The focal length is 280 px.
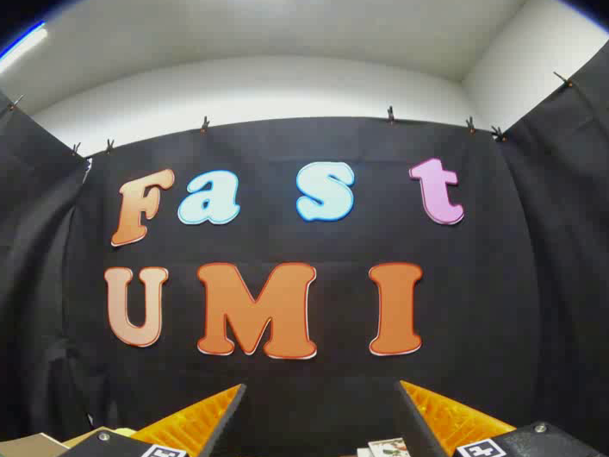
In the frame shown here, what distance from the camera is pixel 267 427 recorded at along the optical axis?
25.49 inches

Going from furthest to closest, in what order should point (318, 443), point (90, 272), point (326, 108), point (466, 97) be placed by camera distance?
1. point (466, 97)
2. point (326, 108)
3. point (90, 272)
4. point (318, 443)

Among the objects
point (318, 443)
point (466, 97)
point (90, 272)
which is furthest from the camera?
point (466, 97)

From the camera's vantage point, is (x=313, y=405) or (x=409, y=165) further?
(x=409, y=165)

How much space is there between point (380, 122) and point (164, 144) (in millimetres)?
920

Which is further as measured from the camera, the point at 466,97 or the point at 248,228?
the point at 466,97

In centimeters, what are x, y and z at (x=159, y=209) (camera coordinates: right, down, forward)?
(-54.2, -10.2, 97.0)

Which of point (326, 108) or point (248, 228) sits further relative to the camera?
point (326, 108)

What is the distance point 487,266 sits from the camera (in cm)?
83.0

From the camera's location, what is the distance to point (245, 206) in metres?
0.943

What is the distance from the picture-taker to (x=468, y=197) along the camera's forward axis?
95.0 cm

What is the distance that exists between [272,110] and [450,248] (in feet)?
4.513

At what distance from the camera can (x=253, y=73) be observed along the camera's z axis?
176.8cm

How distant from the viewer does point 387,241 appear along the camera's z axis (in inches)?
34.37

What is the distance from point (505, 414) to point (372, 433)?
52.7 cm

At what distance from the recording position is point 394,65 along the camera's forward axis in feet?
6.515

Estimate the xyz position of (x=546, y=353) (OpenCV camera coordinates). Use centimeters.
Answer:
(91.4, 48.7, 66.2)

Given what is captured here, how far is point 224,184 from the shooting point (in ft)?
3.210

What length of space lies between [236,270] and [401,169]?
2.321 feet

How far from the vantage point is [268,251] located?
870 mm

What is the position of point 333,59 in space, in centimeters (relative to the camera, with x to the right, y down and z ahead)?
(20.9, -163.0, 193.1)

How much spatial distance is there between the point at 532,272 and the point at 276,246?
96.3 cm

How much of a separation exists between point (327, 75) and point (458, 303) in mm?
1943
